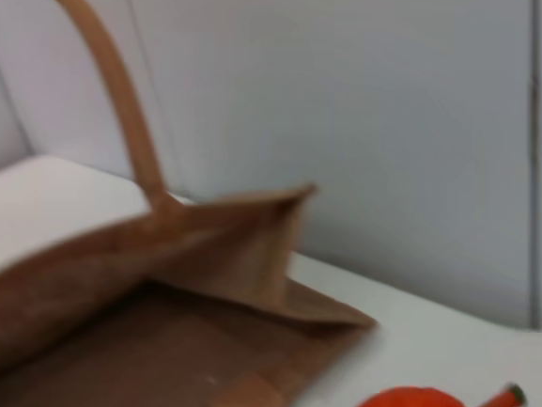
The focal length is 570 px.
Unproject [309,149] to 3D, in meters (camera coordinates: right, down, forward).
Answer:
(0.034, -0.047, 0.501)

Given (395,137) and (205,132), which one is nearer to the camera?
(395,137)

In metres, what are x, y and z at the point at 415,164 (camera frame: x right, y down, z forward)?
(0.108, -0.030, 0.424)

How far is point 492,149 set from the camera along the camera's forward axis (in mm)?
371

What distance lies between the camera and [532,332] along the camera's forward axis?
0.412 metres

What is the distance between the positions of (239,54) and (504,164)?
0.248 meters

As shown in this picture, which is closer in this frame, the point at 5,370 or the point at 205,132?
the point at 5,370

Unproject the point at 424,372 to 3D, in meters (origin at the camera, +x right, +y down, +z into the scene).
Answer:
(0.106, 0.117, 0.397)

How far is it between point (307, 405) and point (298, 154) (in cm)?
22.0

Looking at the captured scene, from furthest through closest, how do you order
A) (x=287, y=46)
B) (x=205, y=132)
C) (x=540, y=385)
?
(x=205, y=132)
(x=287, y=46)
(x=540, y=385)

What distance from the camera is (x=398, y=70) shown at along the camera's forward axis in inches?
15.47

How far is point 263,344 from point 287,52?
234 millimetres

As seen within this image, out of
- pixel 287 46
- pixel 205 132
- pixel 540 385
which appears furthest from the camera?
pixel 205 132

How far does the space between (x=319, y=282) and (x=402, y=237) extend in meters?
0.090

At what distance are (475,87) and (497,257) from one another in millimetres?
130

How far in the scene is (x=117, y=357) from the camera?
1.521ft

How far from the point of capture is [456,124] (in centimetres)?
38.1

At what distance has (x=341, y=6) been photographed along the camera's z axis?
401 millimetres

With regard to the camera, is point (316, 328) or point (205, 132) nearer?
point (316, 328)

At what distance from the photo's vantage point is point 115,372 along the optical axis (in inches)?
17.64

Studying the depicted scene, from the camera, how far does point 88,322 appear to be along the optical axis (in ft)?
1.668

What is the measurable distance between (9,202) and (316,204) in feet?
1.534

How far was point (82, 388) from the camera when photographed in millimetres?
439
